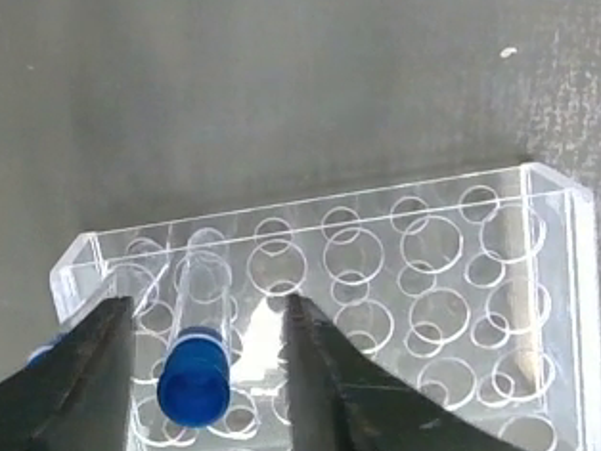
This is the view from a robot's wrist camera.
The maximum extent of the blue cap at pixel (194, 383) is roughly 2 centimeters.
